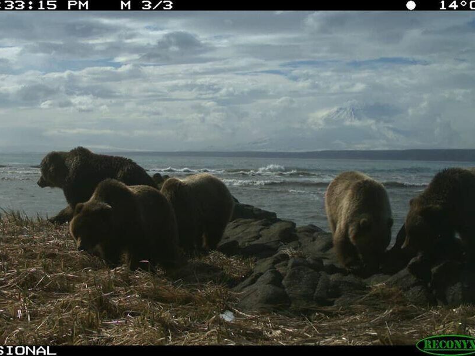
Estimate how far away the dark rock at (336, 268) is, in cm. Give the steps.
Edges: (323, 260), (346, 274)
Real size ≈ 35.8 cm
Size in the image = √((346 − 323)² + (274 − 260)²) = 27 px
Focal length ≈ 620 px
Depth = focal length × real size ÷ size in the image = 620 × 35.8 ÷ 27 = 822.1 cm
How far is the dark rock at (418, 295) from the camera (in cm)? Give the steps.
Edges: (403, 294), (435, 294)
Real size ≈ 34.1 cm
Size in the image = 435 − 403 = 32 px
Depth = focal length × real size ÷ size in the image = 620 × 34.1 ÷ 32 = 660.7 cm
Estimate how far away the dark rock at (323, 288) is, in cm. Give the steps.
Edges: (327, 274), (318, 303)
Real size ≈ 33.2 cm
Size in the image = √((327 − 318)² + (303 − 274)²) = 30 px
Depth = focal length × real size ÷ size in the image = 620 × 33.2 ÷ 30 = 686.1 cm
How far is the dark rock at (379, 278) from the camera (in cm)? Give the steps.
Edges: (365, 282), (390, 275)
Real size ≈ 32.5 cm
Size in the image = √((390 − 365)² + (282 − 275)²) = 26 px
Depth = focal length × real size ÷ size in the image = 620 × 32.5 ÷ 26 = 775.0 cm
